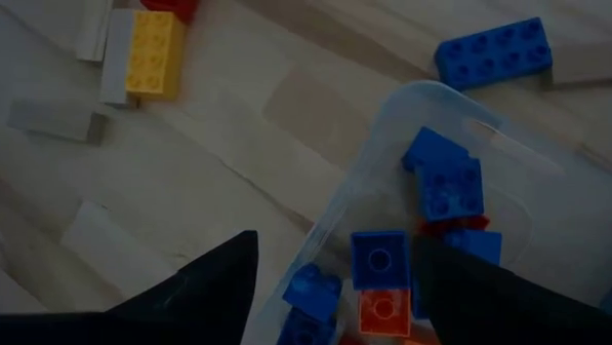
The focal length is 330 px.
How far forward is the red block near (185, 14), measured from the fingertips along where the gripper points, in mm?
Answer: Close to 194 millimetres.
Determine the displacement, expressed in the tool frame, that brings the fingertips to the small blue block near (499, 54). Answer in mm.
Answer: Measured from the fingertips in the gripper's frame, the small blue block near (499, 54) lies 115 millimetres to the right, 61 millimetres up and 137 millimetres forward.
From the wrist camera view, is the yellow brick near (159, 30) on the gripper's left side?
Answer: Yes.
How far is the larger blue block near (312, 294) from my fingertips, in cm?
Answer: About 10.9 centimetres from the larger blue block near (312, 294).
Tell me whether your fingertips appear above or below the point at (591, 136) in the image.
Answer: The fingertips appear below the point at (591, 136) in the image.
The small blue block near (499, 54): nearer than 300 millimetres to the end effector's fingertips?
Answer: Yes.
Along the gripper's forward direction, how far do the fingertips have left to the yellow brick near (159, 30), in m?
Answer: About 0.181 metres along the axis.
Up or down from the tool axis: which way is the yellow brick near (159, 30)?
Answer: In the gripper's frame, pointing straight at the yellow brick near (159, 30) requires the gripper to move up.
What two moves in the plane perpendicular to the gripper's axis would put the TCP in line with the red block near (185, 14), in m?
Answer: The alignment correction needed for the red block near (185, 14) in the gripper's own frame is 0.107 metres to the left and 0.091 metres up.
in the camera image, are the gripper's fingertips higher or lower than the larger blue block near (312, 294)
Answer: In the camera image, the gripper's fingertips appear higher than the larger blue block near (312, 294).
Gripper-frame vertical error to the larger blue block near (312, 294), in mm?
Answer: In the gripper's frame, the vertical correction needed to align with the larger blue block near (312, 294) is 79 millimetres down.
